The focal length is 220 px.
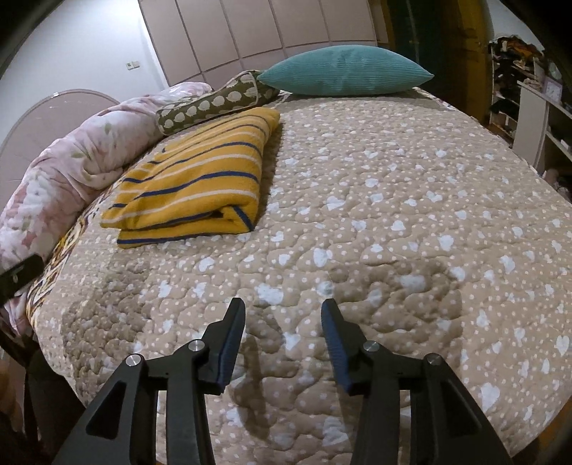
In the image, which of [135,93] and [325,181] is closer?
[325,181]

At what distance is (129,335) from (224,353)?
139 millimetres

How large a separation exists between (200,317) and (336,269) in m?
0.106

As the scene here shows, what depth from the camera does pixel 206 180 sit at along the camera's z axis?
0.645 ft

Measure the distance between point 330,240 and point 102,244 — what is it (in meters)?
0.322

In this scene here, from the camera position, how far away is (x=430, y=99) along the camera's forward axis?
0.360 metres

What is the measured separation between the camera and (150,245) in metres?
0.226

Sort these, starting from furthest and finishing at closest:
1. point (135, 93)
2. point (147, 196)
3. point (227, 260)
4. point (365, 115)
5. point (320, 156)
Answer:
point (135, 93) → point (365, 115) → point (320, 156) → point (147, 196) → point (227, 260)

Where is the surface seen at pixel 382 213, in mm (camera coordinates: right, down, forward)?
(86, -29, 173)

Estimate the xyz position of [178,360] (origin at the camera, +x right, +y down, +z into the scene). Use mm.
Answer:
(-38, 42, 66)

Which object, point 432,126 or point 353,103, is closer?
point 432,126

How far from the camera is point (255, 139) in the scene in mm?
227

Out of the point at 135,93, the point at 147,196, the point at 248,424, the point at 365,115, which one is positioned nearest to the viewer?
the point at 248,424

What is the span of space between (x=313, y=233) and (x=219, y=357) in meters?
0.127

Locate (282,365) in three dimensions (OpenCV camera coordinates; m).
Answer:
(0.000, 0.071, 0.117)

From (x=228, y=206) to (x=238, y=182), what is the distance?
0.024 meters

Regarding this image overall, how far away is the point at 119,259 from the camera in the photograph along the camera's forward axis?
0.736 feet

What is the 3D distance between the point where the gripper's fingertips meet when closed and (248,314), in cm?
3.0

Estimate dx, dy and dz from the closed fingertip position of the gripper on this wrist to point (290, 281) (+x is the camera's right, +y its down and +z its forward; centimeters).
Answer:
(0.5, -1.2, 2.4)

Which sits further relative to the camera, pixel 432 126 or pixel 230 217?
pixel 432 126

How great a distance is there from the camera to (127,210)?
0.216 meters

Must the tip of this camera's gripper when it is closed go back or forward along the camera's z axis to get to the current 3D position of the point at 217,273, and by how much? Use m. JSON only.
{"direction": "forward", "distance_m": 0.044}

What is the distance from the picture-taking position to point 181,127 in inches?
24.01

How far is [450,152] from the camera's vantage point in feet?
0.684

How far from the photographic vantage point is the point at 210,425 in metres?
0.097

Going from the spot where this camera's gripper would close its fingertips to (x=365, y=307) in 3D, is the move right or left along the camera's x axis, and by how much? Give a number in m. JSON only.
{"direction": "right", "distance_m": 0.051}

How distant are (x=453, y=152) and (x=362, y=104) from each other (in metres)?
0.255
